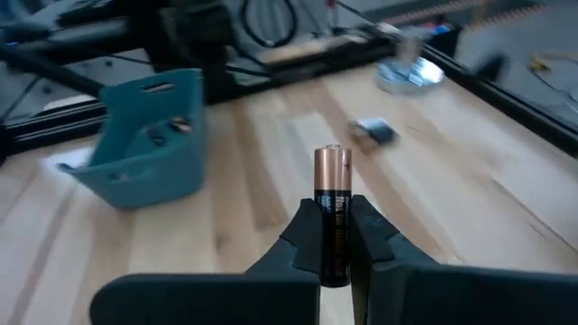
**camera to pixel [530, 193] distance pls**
29.5 centimeters

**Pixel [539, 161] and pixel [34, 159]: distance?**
70.2 centimeters

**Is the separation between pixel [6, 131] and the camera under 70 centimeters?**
Yes

